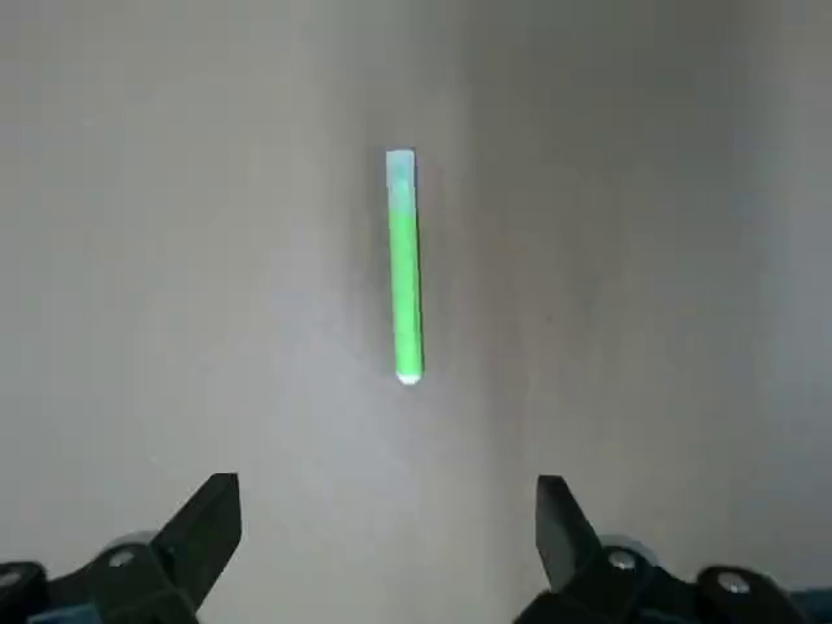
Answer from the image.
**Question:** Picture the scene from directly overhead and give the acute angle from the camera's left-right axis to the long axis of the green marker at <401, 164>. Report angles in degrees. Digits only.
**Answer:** 88

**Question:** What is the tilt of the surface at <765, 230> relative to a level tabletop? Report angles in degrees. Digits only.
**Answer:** 0

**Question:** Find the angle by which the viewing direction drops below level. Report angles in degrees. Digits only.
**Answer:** 78

